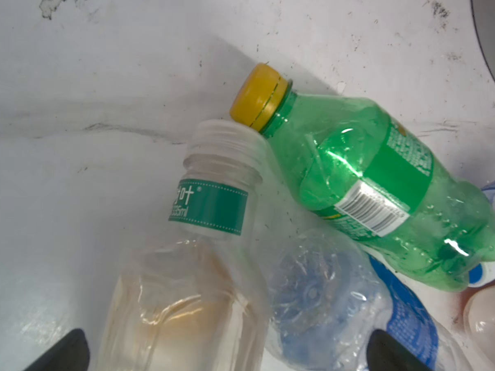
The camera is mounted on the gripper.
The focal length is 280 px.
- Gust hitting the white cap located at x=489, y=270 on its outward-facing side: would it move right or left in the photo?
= left
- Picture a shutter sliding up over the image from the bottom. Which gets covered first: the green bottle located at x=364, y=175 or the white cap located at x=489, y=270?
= the white cap
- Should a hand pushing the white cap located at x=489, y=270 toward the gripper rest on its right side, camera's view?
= yes
